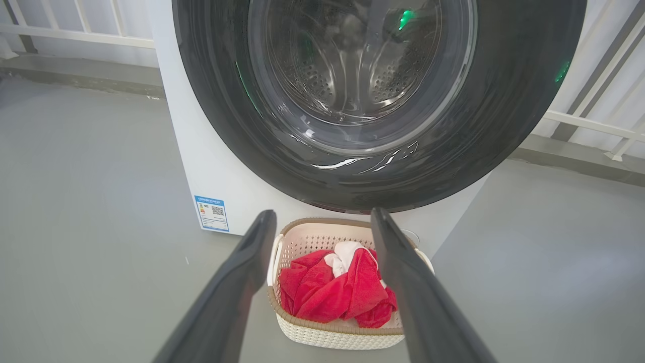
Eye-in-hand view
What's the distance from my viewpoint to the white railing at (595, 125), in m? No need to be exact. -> About 1.17 metres from the camera.
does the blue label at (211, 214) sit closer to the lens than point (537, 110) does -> No.
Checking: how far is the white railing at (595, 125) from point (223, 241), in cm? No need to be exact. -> I'd say 179 centimetres.
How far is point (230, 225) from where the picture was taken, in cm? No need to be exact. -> Close to 61 centimetres.
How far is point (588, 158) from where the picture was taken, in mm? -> I'd say 1306 millimetres.
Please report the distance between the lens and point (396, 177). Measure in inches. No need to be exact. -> Looks like 18 inches.
